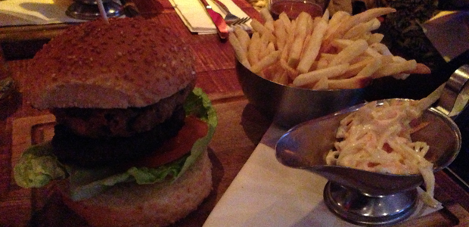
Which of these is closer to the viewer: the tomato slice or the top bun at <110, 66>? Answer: the top bun
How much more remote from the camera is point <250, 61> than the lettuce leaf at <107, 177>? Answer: 6.8 cm
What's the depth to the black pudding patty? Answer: 29.2 cm
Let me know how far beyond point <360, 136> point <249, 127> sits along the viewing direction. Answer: 9.2 cm
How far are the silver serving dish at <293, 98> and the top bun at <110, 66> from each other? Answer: 14.2 cm
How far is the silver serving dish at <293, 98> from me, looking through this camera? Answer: 34.5 cm
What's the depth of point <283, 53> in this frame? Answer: 35.2 cm
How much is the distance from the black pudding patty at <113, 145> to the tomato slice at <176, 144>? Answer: 4.9 cm
